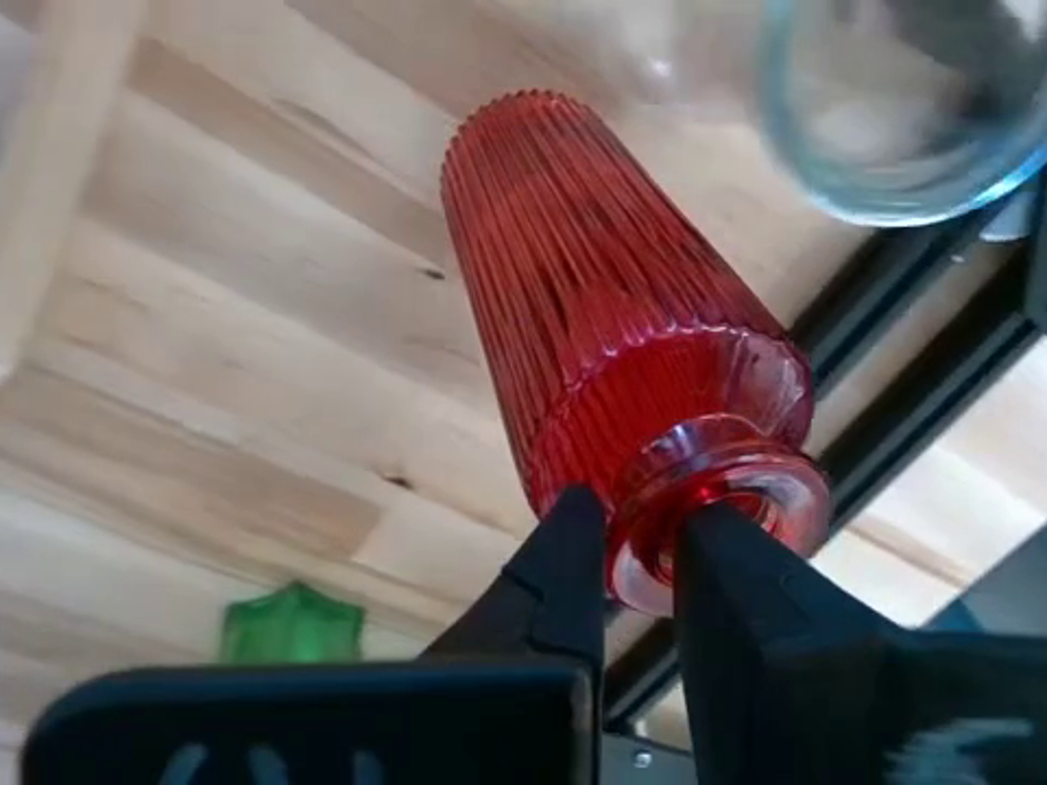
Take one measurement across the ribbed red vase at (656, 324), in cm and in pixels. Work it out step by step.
Actual size ≈ 4.7 cm
Opposite edges: (495, 394), (746, 286)
Size in pixels = √((746 - 495)² + (394 - 286)²) = 273 px
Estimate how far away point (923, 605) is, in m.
0.363
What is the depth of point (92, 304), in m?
0.230
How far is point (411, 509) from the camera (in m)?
0.291
